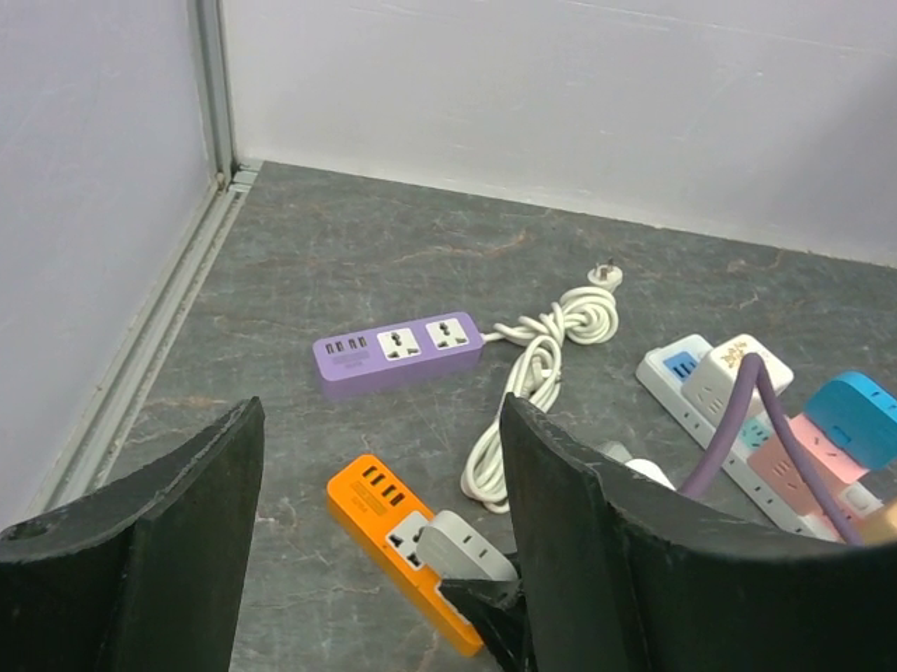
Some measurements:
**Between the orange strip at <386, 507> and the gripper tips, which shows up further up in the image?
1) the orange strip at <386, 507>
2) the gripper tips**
2

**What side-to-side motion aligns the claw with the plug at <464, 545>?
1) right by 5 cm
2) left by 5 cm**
1

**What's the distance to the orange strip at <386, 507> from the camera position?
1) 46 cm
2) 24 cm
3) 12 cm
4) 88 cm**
1

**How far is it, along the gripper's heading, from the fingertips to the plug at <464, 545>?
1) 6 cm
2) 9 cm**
1

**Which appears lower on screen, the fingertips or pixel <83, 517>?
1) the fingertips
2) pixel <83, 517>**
2

